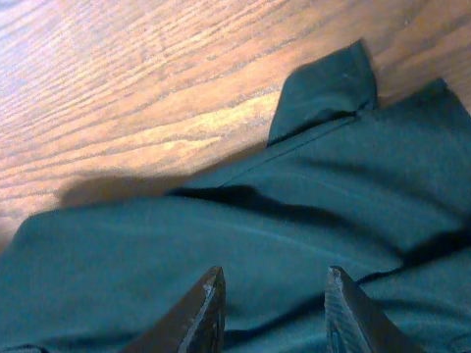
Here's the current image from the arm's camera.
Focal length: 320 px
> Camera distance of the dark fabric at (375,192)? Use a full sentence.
The range from the camera to the dark fabric is 20.6 cm.
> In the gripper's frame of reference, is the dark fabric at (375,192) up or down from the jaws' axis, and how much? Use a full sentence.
In the tool frame, the vertical correction needed to align with the dark fabric at (375,192) is 2.5 cm down.
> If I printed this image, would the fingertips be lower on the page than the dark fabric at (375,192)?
Yes.
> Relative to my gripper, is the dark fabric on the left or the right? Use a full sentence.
Measured against the claw, the dark fabric lies right.
